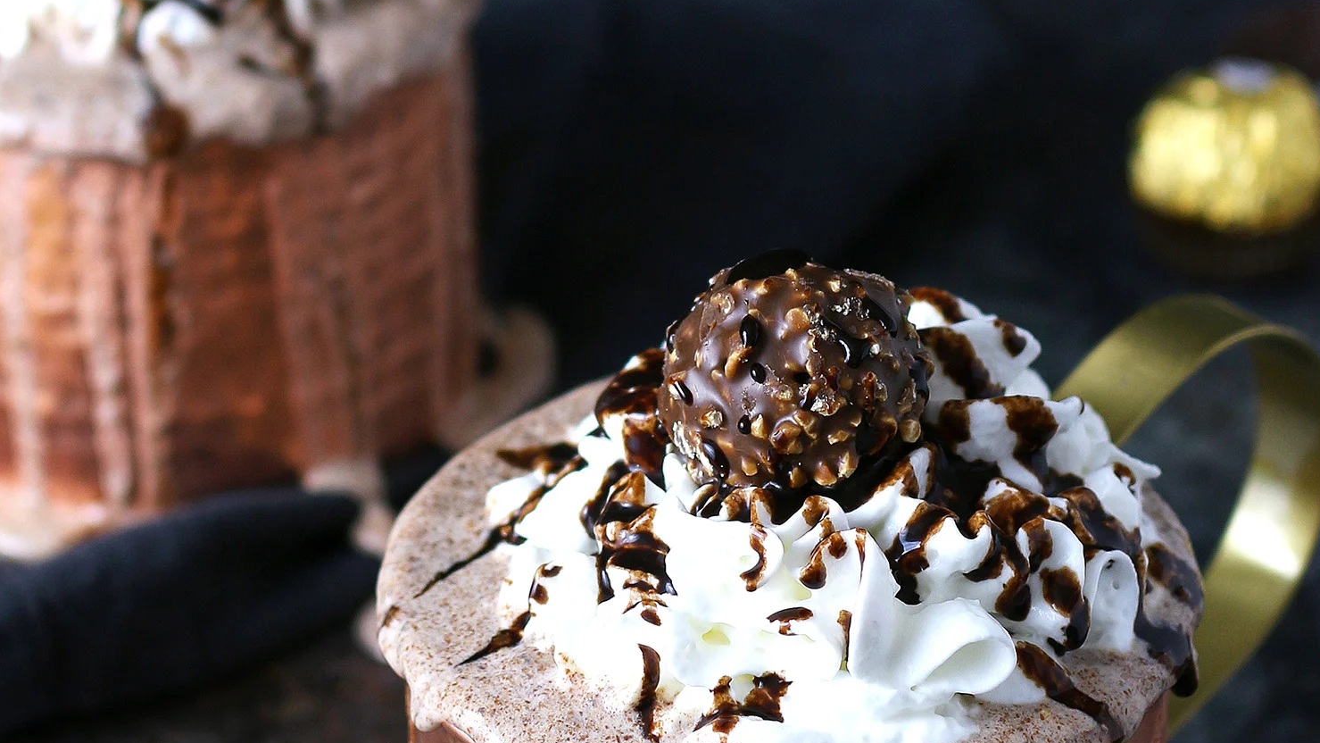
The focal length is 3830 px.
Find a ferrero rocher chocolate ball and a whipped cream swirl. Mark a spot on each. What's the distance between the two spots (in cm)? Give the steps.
Ferrero rocher chocolate ball: pixel (791, 372), depth ≈ 40.2 cm
Whipped cream swirl: pixel (842, 567), depth ≈ 40.1 cm
Gap in the image plane ≈ 2.1 cm
Depth gap = 40.2 − 40.1 = 0.1 cm
Total distance = √(gap in the image plane² + depth gap²) = √(2.1² + 0.1²) = 2.1 cm
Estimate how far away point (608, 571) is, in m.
0.41
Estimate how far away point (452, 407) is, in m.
0.58
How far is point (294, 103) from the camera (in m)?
0.53
